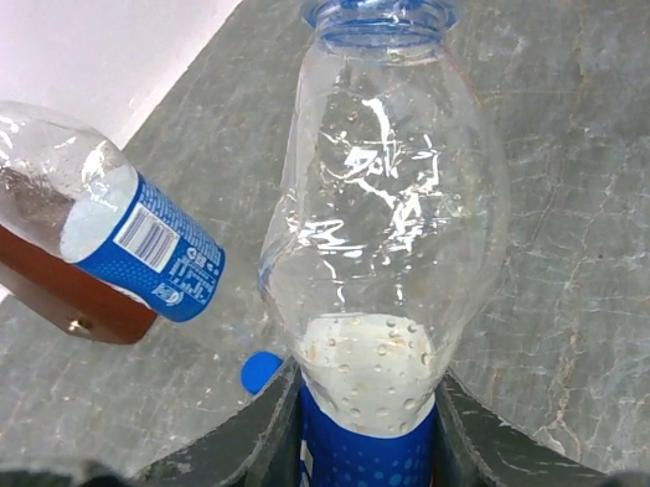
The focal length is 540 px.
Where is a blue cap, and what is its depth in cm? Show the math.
Location: (263, 362)
Opposite edges: (244, 387), (271, 353)
Size in the image = √((271 − 244)² + (387 − 353)²) = 43 px
True size ≈ 2.9 cm
Depth = focal length × true size / size in the image = 540 × 2.9 / 43 = 36.4 cm
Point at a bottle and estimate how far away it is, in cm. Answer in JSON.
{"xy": [55, 182], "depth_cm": 25.0}
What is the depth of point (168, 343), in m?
0.428
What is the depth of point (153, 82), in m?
0.658
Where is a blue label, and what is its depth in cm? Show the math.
Location: (156, 259)
Opposite edges: (134, 294), (189, 216)
Size in the image = √((189 − 134)² + (294 − 216)²) = 95 px
True size ≈ 5.6 cm
Depth = focal length × true size / size in the image = 540 × 5.6 / 95 = 31.8 cm
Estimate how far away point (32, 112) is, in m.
0.244
